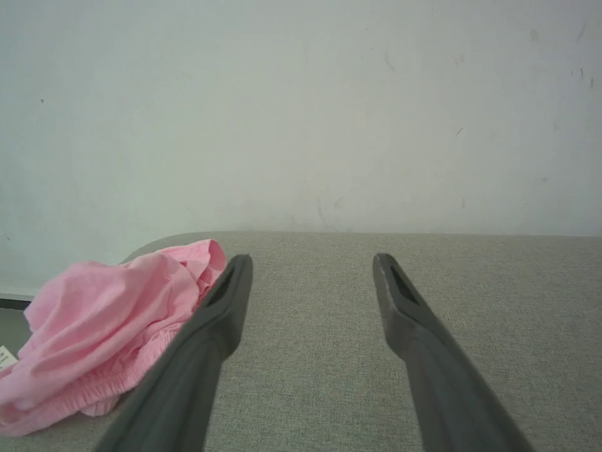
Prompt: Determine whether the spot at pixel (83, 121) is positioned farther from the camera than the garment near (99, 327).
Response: Yes

